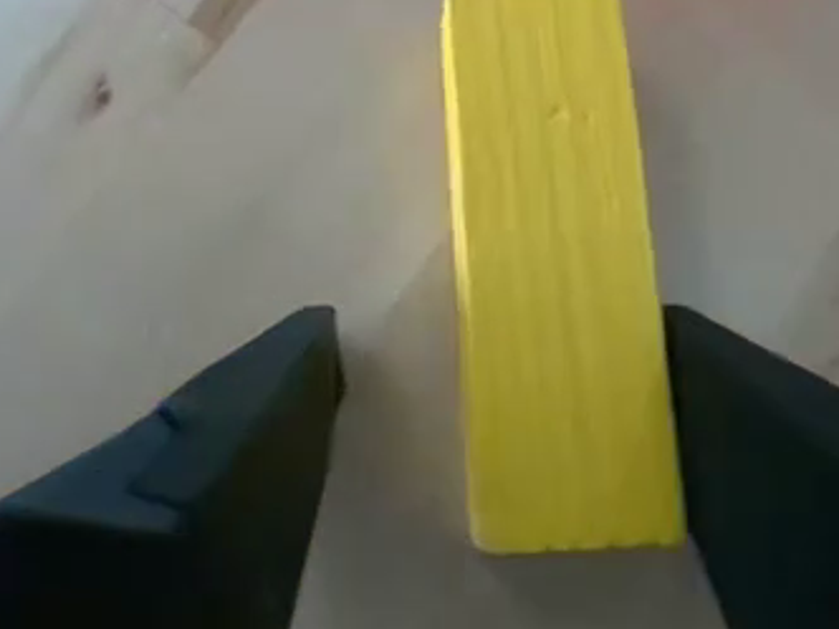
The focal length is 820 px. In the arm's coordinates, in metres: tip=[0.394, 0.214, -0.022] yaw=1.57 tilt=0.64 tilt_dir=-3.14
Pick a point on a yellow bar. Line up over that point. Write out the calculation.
Yellow bar: pixel (557, 253)
Going straight down, the gripper lands at: (505, 349)
Error right in the image: about 0.004 m
Error up in the image: about 0.008 m
Image right, in the arm's axes = (cos(yaw), sin(yaw)) = (cos(1.57), sin(1.57)) = (0.001, 1.000)
Image up, in the arm's axes = (-sin(yaw), cos(yaw)) = (-1.000, 0.001)
Move = error right * image right + error up * image up = 0.004 * (0.001, 1.000) + 0.008 * (-1.000, 0.001) = (-0.008, 0.004) m
Goal = tip + move = (0.394, 0.214) + (-0.008, 0.004) = (0.386, 0.218) m
Distance to move = sqrt((-0.008)^2 + 0.004^2) = 0.009 m
Lined up already (within 0.02 m)? 0.009 < 0.02, so yes
